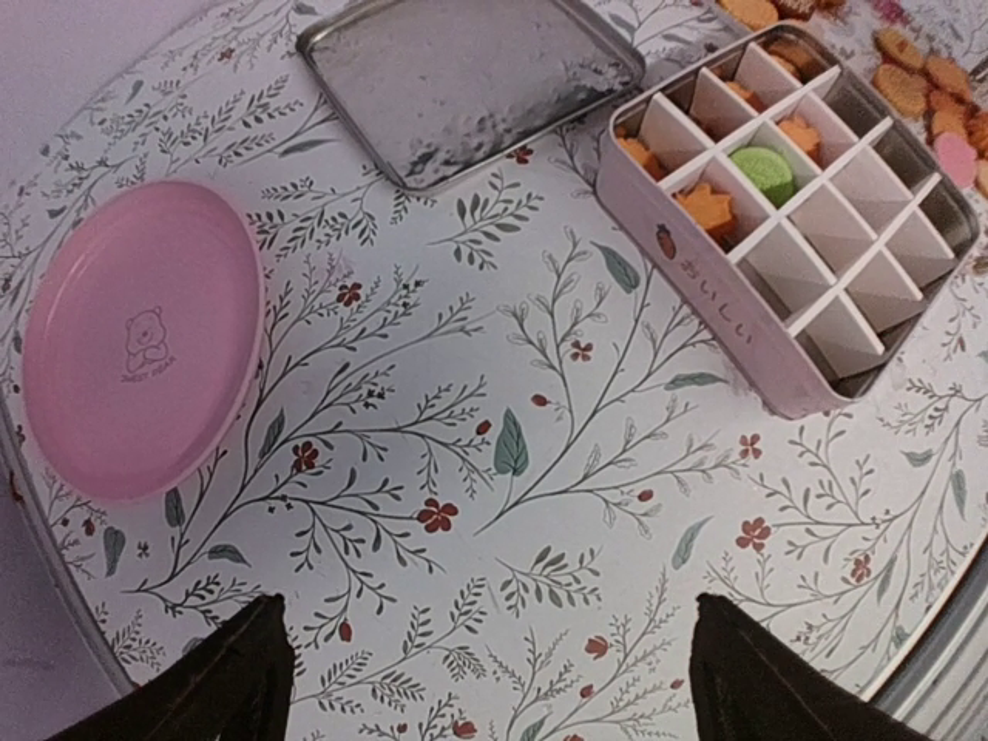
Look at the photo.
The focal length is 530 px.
Question: If I widen the canvas only on the side opposite where the green cookie at x=766, y=169 lies relative to the gripper, do I extend the right or left edge?
Answer: left

Question: Relative to the plate at x=142, y=340, is steering to the left a move away from or toward it?
Answer: toward

